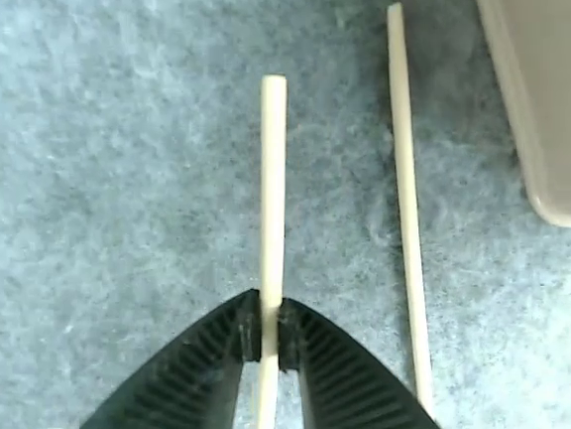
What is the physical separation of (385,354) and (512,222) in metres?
0.067

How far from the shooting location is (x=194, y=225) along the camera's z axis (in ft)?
0.485

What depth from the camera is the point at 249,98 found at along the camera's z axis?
142 millimetres

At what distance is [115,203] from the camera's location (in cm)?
14.4

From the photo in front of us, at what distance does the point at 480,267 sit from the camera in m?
0.163

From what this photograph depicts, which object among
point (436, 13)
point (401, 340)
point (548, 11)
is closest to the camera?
point (548, 11)

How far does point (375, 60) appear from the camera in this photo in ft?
0.475

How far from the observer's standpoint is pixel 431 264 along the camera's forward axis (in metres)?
0.161

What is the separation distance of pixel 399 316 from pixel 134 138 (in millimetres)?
110

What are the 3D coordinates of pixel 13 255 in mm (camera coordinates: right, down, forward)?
(-85, 13, 143)

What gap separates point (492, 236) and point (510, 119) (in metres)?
0.042

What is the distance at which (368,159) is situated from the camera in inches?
5.92

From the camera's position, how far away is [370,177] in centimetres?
15.2

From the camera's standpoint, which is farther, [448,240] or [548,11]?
[448,240]

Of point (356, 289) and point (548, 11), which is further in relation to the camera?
point (356, 289)

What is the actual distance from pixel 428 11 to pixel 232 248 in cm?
10.0

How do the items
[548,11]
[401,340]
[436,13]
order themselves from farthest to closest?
[401,340] → [436,13] → [548,11]

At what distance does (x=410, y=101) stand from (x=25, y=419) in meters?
0.168

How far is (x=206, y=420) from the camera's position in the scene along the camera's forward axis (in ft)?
0.272

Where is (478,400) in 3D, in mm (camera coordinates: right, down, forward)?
(76, 73, 173)

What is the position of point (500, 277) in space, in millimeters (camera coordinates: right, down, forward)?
(80, 23, 165)

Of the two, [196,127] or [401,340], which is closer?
[196,127]

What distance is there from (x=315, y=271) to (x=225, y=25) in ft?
0.277
